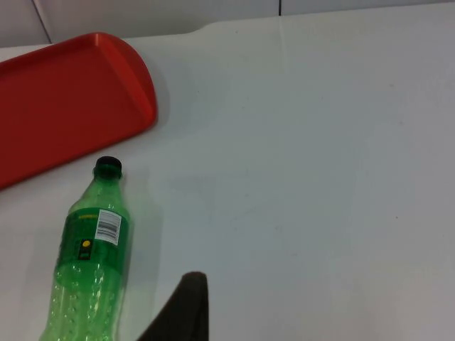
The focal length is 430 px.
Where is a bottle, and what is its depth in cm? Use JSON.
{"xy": [87, 287], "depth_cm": 37.8}
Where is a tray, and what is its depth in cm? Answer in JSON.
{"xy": [78, 95], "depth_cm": 62.6}
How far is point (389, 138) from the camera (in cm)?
53.2
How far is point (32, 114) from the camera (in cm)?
60.7
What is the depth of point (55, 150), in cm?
55.8
